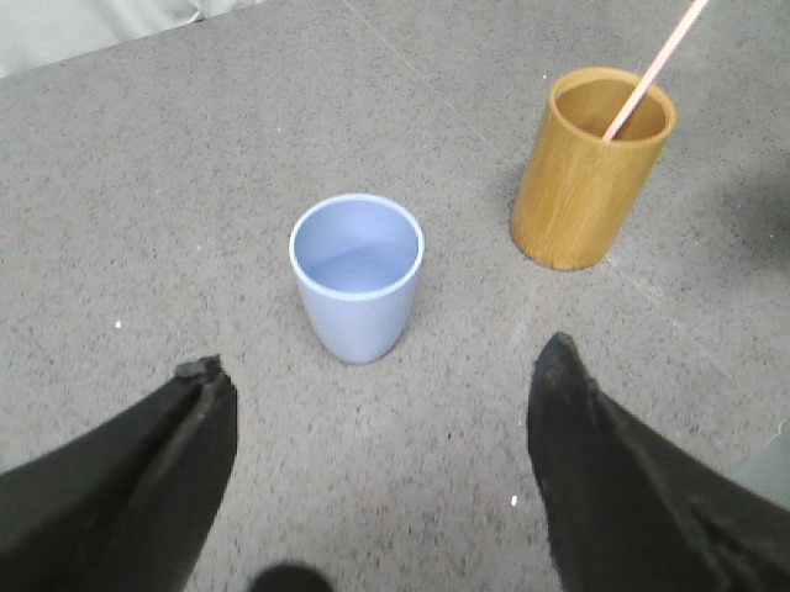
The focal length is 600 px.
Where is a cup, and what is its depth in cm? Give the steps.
Pixel: (358, 246)
Opposite edges: (334, 354), (367, 195)
Span in the image = √((367 - 334)² + (354 - 195)²) = 162 px
True span ≈ 11.0 cm
Distance = focal length × true span / span in the image = 600 × 11.0 / 162 = 40.7 cm
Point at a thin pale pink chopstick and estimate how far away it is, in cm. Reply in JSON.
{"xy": [684, 21], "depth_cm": 36.3}
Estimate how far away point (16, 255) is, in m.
0.471
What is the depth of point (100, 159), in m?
0.535
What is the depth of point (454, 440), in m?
0.392
